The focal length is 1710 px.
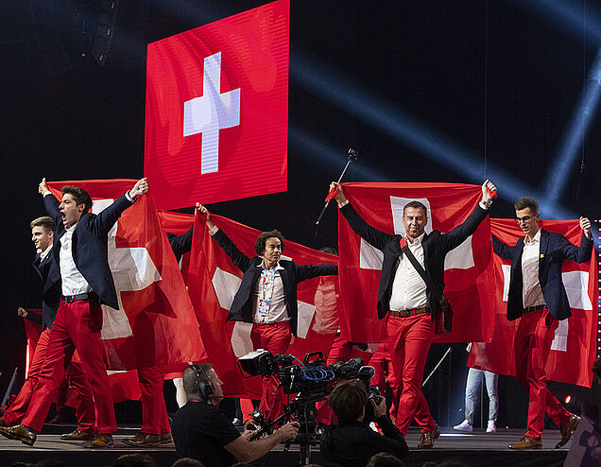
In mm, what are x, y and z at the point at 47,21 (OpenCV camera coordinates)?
(-2725, -2287, 18406)

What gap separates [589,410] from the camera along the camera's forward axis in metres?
7.01

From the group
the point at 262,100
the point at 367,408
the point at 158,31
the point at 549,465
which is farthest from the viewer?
the point at 158,31

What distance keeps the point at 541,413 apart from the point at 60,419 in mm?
8153

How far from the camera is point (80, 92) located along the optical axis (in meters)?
19.6

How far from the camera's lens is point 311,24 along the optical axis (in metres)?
18.5

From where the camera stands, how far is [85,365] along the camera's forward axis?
10.9 meters

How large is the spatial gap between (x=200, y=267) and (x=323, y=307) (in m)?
1.84

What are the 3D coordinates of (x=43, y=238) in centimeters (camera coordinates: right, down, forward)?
(-194, 4, 1293)

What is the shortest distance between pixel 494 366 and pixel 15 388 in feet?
20.6

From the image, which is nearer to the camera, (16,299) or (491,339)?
(491,339)

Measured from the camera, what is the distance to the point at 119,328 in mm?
12258

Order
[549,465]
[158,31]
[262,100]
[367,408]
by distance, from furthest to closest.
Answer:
1. [158,31]
2. [262,100]
3. [549,465]
4. [367,408]

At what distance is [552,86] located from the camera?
58.3 feet

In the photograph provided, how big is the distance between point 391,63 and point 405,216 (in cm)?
642

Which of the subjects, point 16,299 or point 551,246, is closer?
point 551,246

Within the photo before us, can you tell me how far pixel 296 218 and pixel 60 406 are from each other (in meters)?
4.39

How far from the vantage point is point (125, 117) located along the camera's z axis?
65.2 ft

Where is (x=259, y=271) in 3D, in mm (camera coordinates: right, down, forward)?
(-325, 303, 13508)

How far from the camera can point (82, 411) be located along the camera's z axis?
1162 cm

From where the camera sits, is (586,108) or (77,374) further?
(586,108)

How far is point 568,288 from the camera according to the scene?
46.8 ft

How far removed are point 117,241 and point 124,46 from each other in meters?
7.72
